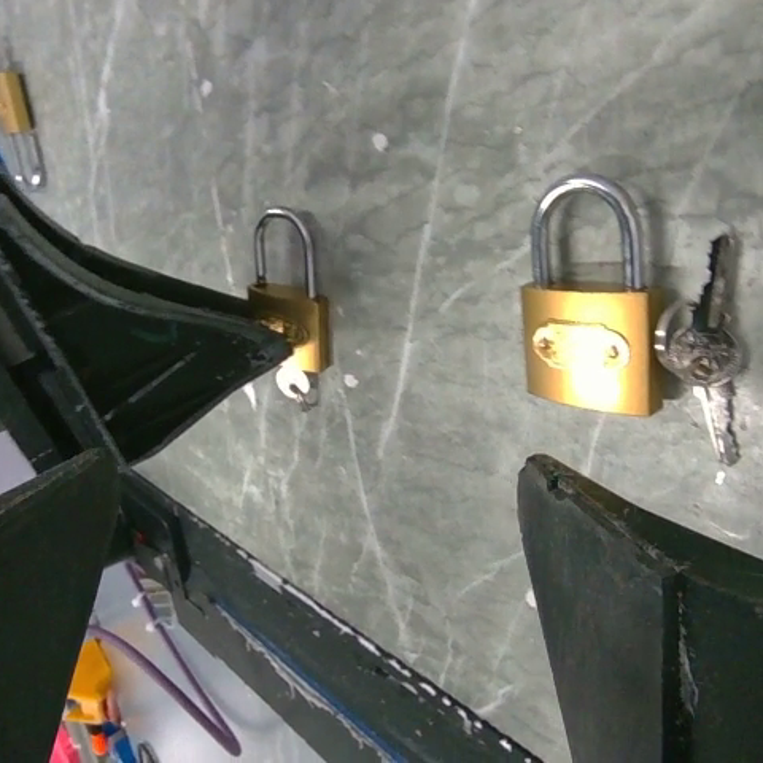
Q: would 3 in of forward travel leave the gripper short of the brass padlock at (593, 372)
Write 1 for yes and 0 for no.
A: 0
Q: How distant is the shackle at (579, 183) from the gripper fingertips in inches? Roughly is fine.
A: 4 in.
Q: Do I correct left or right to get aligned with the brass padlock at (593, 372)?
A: Right.
